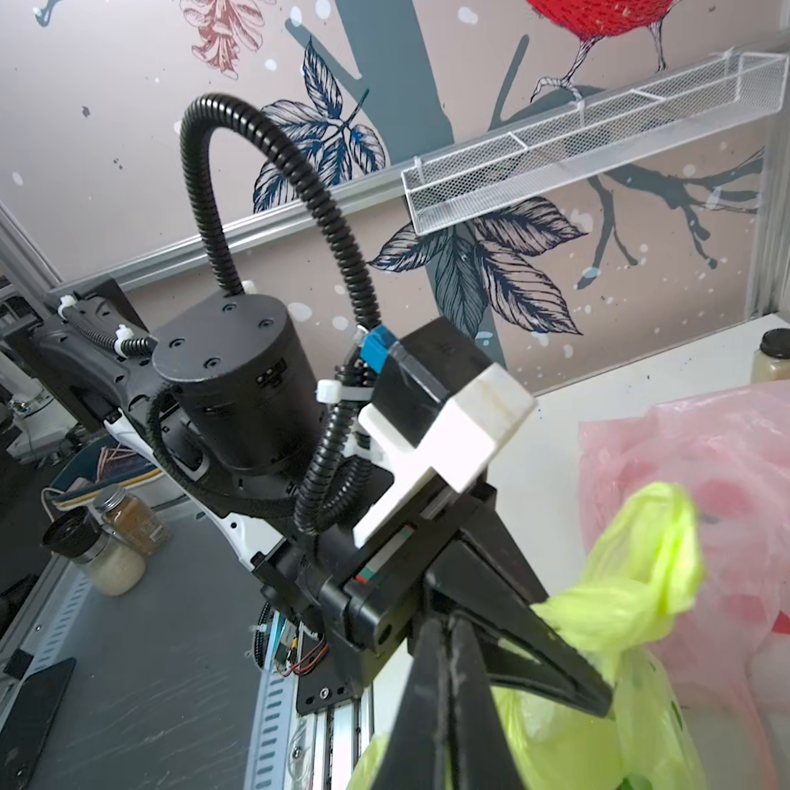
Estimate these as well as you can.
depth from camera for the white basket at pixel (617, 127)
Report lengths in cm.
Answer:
54.6 cm
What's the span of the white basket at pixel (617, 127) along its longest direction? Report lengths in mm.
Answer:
451 mm
